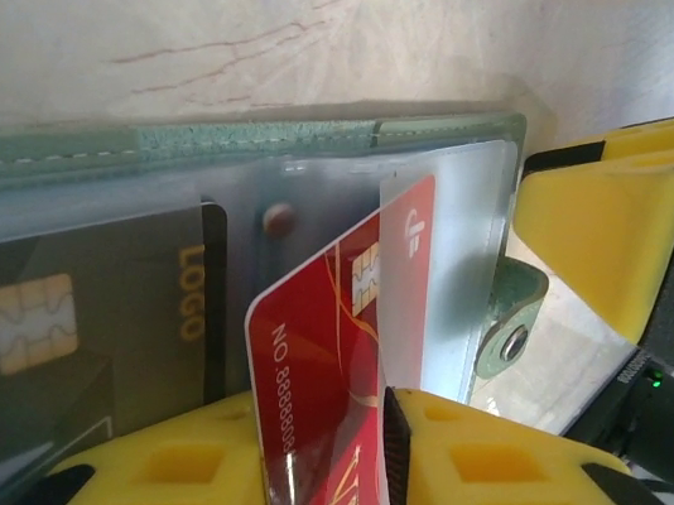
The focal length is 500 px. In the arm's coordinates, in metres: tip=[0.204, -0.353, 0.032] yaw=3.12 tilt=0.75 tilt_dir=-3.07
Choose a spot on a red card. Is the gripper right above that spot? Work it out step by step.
Red card: pixel (327, 338)
Spot straight below the gripper: (336, 413)
Error right in the image ≈ -0.006 m
Error up in the image ≈ 0.022 m
Image right, in the arm's axes = (cos(yaw), sin(yaw)) = (cos(3.12), sin(3.12)) = (-1.000, 0.022)
Image up, in the arm's axes = (-sin(yaw), cos(yaw)) = (-0.022, -1.000)
Move = error right × image right + error up × image up = -0.006 × (-1.000, 0.022) + 0.022 × (-0.022, -1.000) = (0.006, -0.022) m
New position = tip + move = (0.204, -0.353) + (0.006, -0.022) = (0.210, -0.375) m
Distance to move = √(0.006² + (-0.022)²) = 0.023 m
Lined up (within 0.02 m)? 0.023 ≥ 0.02, so no
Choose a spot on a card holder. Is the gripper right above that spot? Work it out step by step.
Card holder: pixel (251, 139)
Spot straight below the gripper: (336, 413)
Error right in the image ≈ -0.005 m
Error up in the image ≈ 0.050 m
Image right, in the arm's axes = (cos(yaw), sin(yaw)) = (cos(3.12), sin(3.12)) = (-1.000, 0.022)
Image up, in the arm's axes = (-sin(yaw), cos(yaw)) = (-0.022, -1.000)
Move = error right × image right + error up × image up = -0.005 × (-1.000, 0.022) + 0.050 × (-0.022, -1.000) = (0.004, -0.050) m
New position = tip + move = (0.204, -0.353) + (0.004, -0.050) = (0.208, -0.403) m
Distance to move = √(0.004² + (-0.050)²) = 0.050 m
Lined up (within 0.02 m)? 0.050 ≥ 0.02, so no
